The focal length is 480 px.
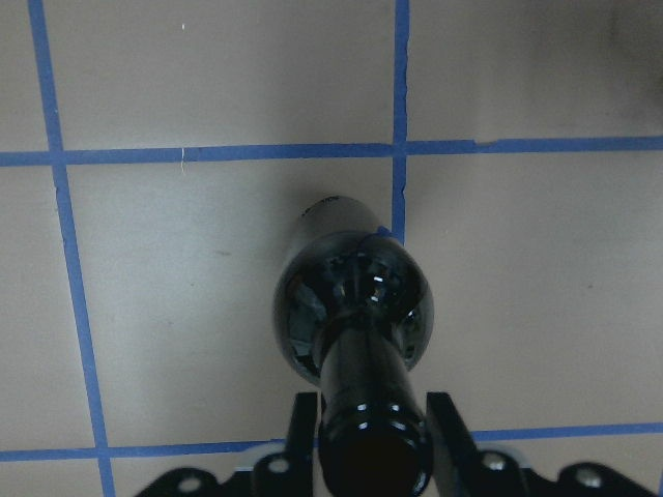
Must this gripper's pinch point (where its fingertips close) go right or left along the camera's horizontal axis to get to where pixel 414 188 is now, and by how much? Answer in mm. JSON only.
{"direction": "right", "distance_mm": 46}

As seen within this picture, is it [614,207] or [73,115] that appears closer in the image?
[73,115]

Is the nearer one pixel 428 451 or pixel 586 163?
pixel 428 451

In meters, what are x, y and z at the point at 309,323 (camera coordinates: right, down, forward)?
(-0.011, 0.030, 0.190)

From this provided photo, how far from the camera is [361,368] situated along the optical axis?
14.6cm

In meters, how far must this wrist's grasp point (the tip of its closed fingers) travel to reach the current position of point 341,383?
0.028

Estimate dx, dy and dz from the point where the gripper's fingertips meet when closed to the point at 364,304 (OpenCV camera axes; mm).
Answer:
(-1, -36, 24)

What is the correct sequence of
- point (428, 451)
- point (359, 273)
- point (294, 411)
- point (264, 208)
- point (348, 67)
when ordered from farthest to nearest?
point (264, 208) > point (348, 67) > point (359, 273) > point (294, 411) > point (428, 451)

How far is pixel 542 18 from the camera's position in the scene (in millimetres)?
324

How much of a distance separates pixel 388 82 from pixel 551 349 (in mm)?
245

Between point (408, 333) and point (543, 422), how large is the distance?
278 millimetres

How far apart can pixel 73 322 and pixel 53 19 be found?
21.5 cm

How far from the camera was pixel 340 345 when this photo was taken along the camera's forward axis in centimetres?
16.6

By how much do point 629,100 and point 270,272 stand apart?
0.287 metres

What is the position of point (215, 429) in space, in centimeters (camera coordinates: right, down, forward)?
(-9.8, 14.9, 39.2)

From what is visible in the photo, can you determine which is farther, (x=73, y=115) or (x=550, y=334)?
(x=550, y=334)

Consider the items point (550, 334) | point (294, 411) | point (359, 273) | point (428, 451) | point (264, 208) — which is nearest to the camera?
point (428, 451)

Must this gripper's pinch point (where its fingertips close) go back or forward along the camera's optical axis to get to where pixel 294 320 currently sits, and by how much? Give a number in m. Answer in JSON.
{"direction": "forward", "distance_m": 0.034}

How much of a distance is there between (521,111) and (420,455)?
285 mm

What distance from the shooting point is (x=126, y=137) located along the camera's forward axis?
0.333 meters

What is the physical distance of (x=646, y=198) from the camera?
0.357 meters

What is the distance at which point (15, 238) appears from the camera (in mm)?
348

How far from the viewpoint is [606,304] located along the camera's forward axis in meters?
0.378

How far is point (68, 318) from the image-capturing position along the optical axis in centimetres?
36.4

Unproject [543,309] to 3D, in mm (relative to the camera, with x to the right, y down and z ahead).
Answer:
(163, 48, 377)

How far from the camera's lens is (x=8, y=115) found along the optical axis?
1.072ft
